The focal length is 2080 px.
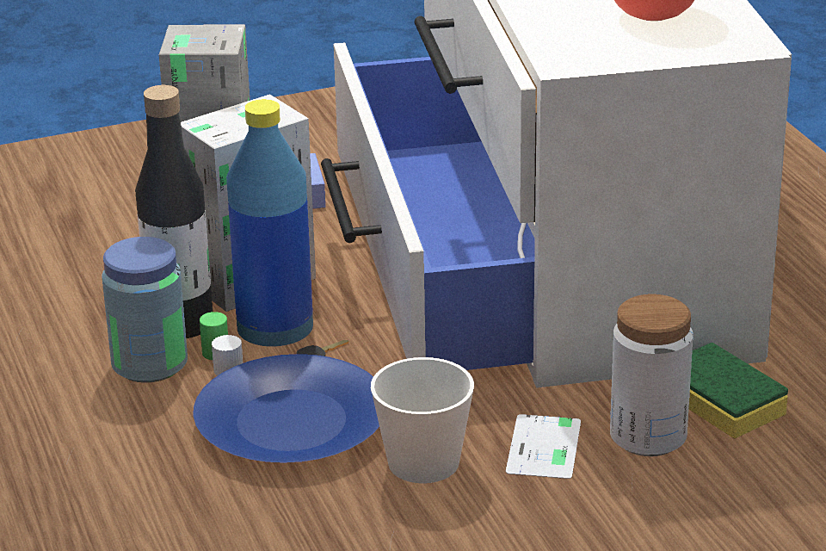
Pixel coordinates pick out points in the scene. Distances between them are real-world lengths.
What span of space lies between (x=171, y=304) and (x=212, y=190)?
0.129 m

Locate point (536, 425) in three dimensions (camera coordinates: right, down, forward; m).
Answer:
(0.104, 0.126, 1.747)

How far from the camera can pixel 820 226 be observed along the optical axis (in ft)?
6.684

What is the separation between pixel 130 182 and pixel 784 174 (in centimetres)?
67.2

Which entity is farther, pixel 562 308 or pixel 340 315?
pixel 340 315

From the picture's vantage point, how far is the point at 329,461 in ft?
5.604

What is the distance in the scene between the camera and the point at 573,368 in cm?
179.5

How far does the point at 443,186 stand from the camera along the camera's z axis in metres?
2.091

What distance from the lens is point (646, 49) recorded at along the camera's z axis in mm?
1701

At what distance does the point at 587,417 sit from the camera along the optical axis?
1757mm

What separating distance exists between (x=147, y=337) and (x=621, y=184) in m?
0.426

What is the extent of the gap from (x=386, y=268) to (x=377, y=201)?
2.52 inches

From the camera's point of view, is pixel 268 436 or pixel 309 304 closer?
pixel 268 436

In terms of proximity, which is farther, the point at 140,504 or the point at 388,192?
the point at 388,192

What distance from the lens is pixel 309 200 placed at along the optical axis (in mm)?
1921

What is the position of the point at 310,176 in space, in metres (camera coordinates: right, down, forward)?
(-0.094, -0.090, 1.911)

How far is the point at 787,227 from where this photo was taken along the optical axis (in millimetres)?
2037

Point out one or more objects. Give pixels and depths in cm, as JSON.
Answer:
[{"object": "bottle", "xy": [269, 233], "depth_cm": 180.6}, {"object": "cup", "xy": [422, 433], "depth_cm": 164.5}]
